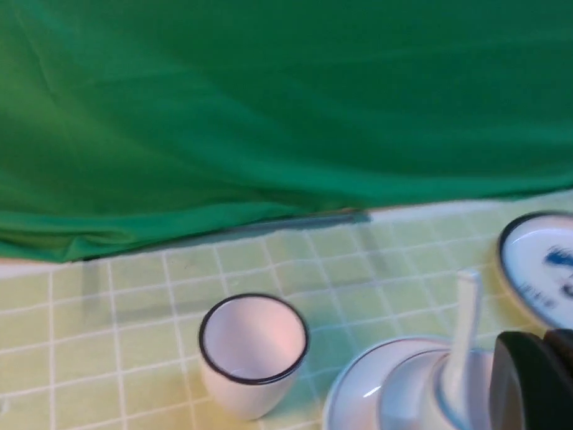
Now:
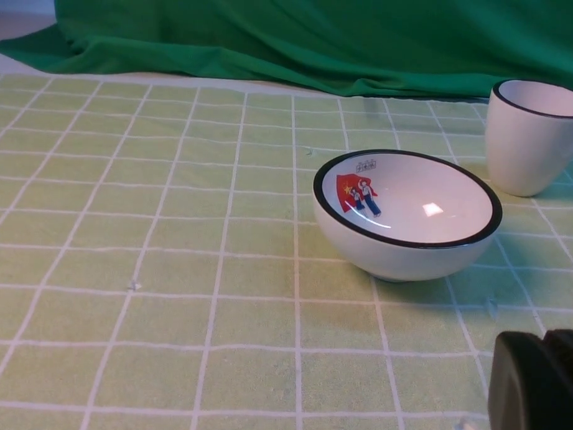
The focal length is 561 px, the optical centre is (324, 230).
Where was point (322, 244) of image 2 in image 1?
out of view
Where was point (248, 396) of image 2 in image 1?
out of view
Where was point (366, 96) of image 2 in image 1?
[87, 260]
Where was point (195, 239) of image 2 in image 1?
out of view
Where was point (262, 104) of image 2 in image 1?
out of view
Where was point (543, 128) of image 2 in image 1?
[248, 397]
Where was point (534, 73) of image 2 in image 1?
[277, 200]
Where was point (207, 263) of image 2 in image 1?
out of view
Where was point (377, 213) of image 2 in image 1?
out of view
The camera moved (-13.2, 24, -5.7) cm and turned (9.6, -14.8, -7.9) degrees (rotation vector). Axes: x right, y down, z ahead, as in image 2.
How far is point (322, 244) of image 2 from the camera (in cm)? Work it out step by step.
Same point in image 1: out of view, so can't triangulate
Depth ≈ 38.4 cm
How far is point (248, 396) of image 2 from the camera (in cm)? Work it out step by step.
Same point in image 1: out of view, so can't triangulate
Depth ≈ 27.6 cm
